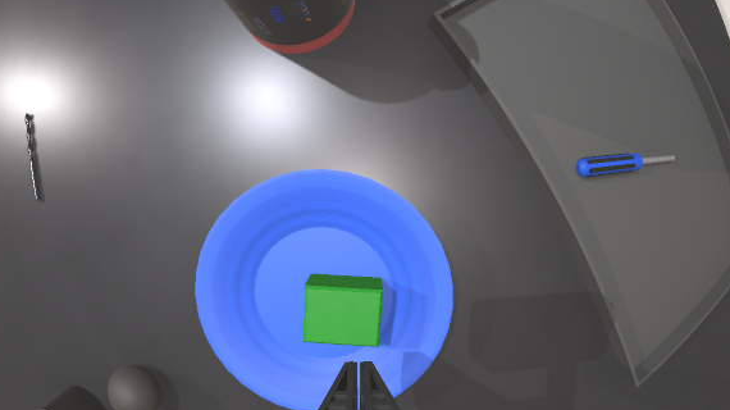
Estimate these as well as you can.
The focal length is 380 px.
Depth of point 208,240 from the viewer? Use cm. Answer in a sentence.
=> The camera sees point 208,240 at a depth of 19.1cm.
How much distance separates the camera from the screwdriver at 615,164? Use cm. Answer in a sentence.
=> From where the picture was taken, the screwdriver at 615,164 is about 19.4cm away.
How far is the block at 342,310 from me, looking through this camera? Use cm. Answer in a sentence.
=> The block at 342,310 has a depth from the camera of 18.3cm.
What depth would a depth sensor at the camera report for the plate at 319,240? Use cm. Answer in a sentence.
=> In this image, the depth of the plate at 319,240 is roughly 20.7cm.
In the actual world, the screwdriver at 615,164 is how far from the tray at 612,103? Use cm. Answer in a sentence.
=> The distance separating the screwdriver at 615,164 and the tray at 612,103 is roughly 4.3cm.
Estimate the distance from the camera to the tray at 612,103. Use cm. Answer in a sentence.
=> The distance between the lens and the tray at 612,103 is 20.3cm.
